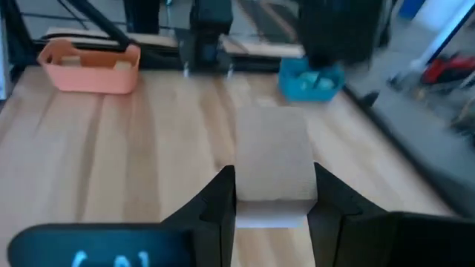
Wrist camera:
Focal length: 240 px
[request] What's the real length of the pale tan wood block, longest dimension?
[reply] about 51 mm
[request] How wide does the hand have to open to take the pale tan wood block?
[reply] about 29 mm
[request] what is distance of the pale tan wood block to the camera
[reply] about 87 mm
